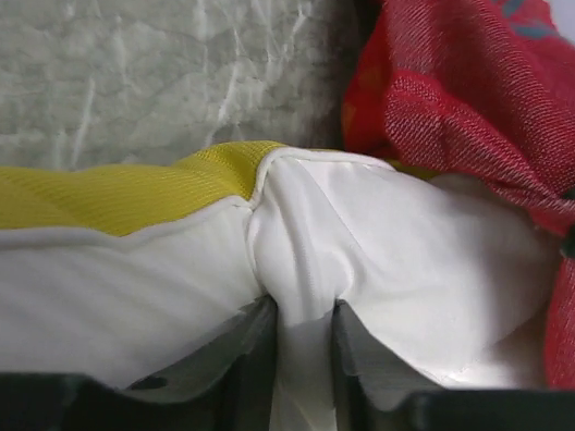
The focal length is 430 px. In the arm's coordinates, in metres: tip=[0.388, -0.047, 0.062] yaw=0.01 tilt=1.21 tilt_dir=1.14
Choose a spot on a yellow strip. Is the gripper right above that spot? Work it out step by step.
Yellow strip: at (106, 194)
Where the gripper would land: (304, 307)
Gap right in the image ≈ -0.065 m
Gap up in the image ≈ 0.030 m
Image right, in the arm's axes = (cos(yaw), sin(yaw)) = (cos(0.01), sin(0.01)) = (1.000, 0.010)
Image up, in the arm's axes = (-sin(yaw), cos(yaw)) = (-0.010, 1.000)
Move = gap right · image right + gap up · image up = -0.065 · (1.000, 0.010) + 0.030 · (-0.010, 1.000) = (-0.065, 0.029) m
New position = tip + move = (0.388, -0.047) + (-0.065, 0.029) = (0.323, -0.018) m
Length of the move = √((-0.065)² + 0.029²) = 0.071 m
Lined up (within 0.02 m)? 0.071 ≥ 0.02, so no
